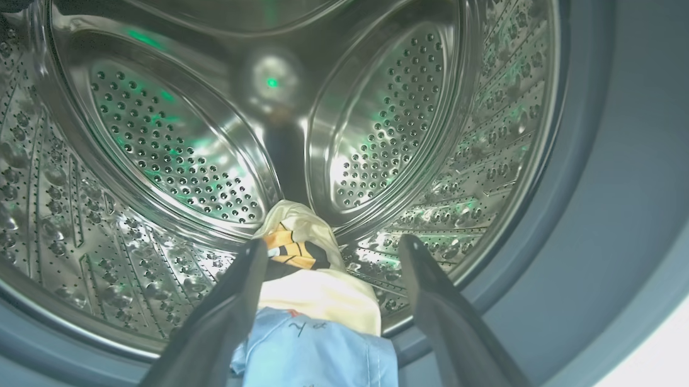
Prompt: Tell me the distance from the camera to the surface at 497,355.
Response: 6.0 cm.

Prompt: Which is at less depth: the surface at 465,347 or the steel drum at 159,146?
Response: The surface at 465,347.

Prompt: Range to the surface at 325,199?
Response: 47.7 cm.

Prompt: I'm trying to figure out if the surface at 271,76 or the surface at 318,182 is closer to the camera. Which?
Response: The surface at 271,76.

